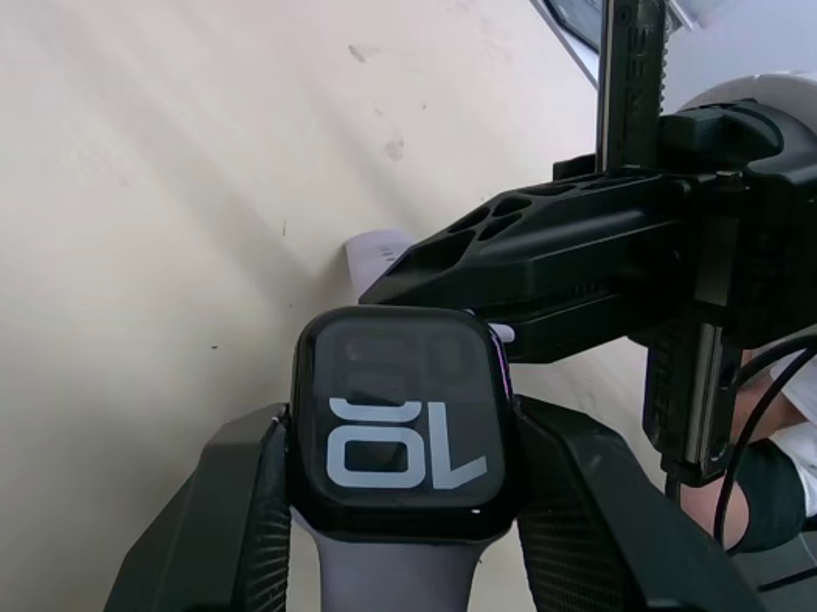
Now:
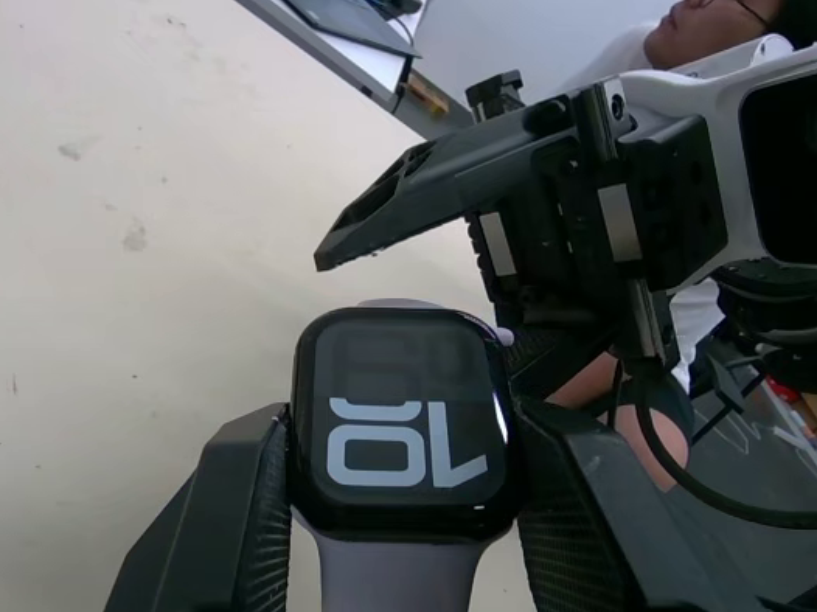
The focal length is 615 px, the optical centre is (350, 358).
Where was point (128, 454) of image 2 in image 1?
hidden
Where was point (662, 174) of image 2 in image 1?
moved
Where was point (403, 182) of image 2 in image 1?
moved
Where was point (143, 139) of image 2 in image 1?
[414, 64]
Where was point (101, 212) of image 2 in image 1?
[372, 114]
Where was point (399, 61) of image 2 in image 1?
hidden
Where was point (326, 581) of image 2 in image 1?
on the gripper
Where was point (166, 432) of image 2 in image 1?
hidden
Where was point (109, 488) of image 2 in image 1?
hidden
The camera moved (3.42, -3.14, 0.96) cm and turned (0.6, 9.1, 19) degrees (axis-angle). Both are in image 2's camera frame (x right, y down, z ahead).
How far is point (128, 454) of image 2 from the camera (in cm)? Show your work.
In image 1: hidden, so can't triangulate
Estimated depth: about 17.6 cm
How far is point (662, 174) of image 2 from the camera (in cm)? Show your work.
In image 1: it moved, so can't triangulate
Estimated depth: about 13.9 cm
